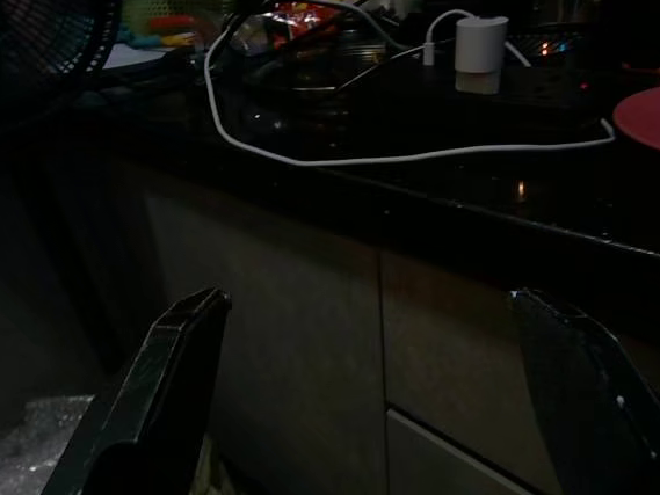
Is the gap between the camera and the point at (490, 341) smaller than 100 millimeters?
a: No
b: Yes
a
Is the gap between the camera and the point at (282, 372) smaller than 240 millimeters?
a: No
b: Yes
a
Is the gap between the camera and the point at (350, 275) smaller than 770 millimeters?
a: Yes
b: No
a
